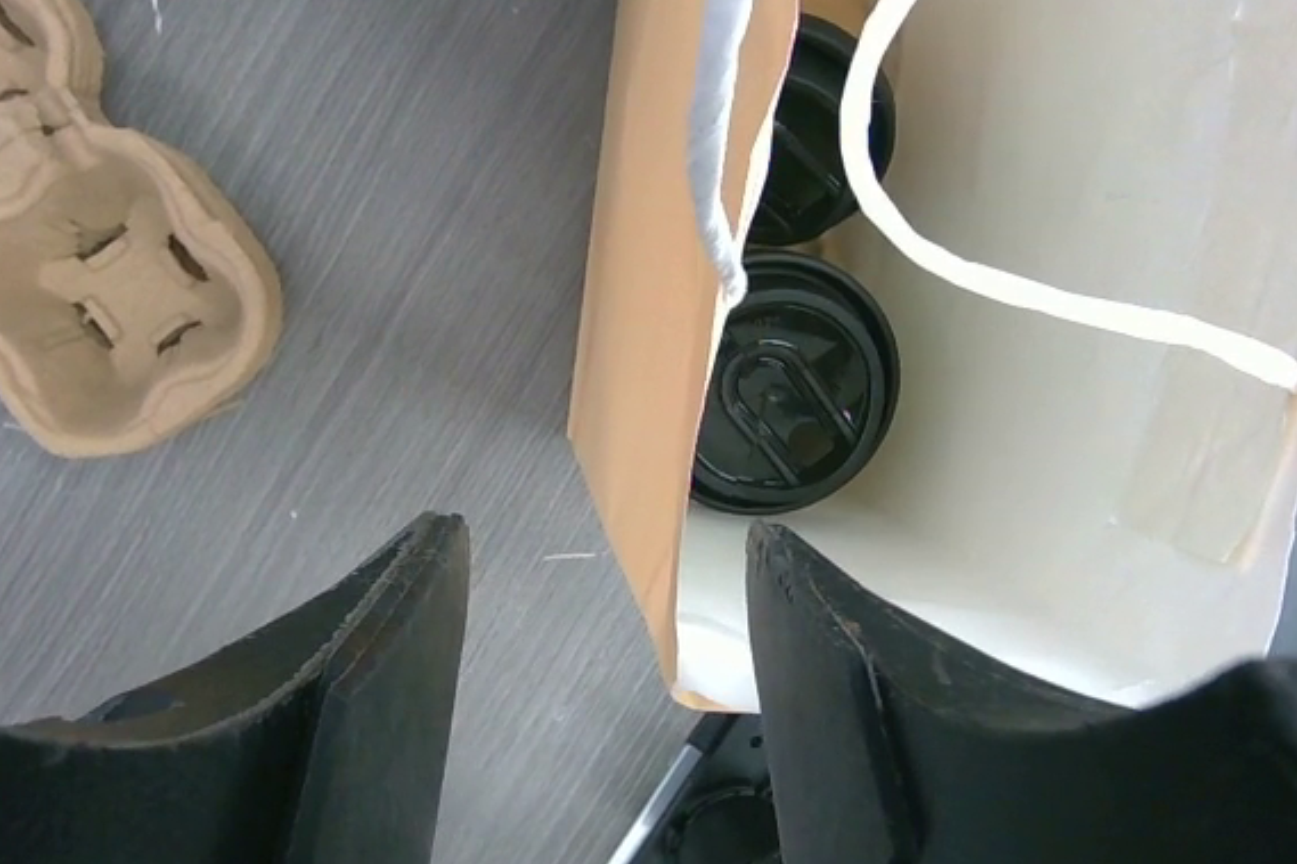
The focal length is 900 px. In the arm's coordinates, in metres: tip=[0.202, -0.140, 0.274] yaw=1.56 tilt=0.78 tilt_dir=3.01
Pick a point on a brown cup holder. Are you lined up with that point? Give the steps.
Brown cup holder: at (53, 258)
Going straight down, the gripper lands at: (542, 401)
Error right in the picture ≈ -0.190 m
Error up in the picture ≈ 0.060 m
Picture right, in the arm's axes = (cos(yaw), sin(yaw)) = (cos(1.56), sin(1.56)) = (0.011, 1.000)
Picture up, in the arm's axes = (-sin(yaw), cos(yaw)) = (-1.000, 0.011)
Move = error right * picture right + error up * picture up = -0.190 * (0.011, 1.000) + 0.060 * (-1.000, 0.011) = (-0.062, -0.189) m
New position = tip + move = (0.202, -0.140) + (-0.062, -0.189) = (0.140, -0.329) m
Length of the move = sqrt((-0.062)^2 + (-0.189)^2) = 0.199 m
Lined up (within 0.02 m)? 0.199 >= 0.02, so no
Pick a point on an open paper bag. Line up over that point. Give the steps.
Open paper bag: at (990, 213)
Going straight down, the gripper lands at: (542, 401)
Error right in the picture ≈ 0.135 m
Error up in the picture ≈ 0.068 m
Picture right, in the arm's axes = (cos(yaw), sin(yaw)) = (cos(1.56), sin(1.56)) = (0.011, 1.000)
Picture up, in the arm's axes = (-sin(yaw), cos(yaw)) = (-1.000, 0.011)
Move = error right * picture right + error up * picture up = 0.135 * (0.011, 1.000) + 0.068 * (-1.000, 0.011) = (-0.067, 0.136) m
New position = tip + move = (0.202, -0.140) + (-0.067, 0.136) = (0.135, -0.004) m
Length of the move = sqrt((-0.067)^2 + 0.136^2) = 0.152 m
Lined up before the move (within 0.02 m)? 0.152 >= 0.02, so no
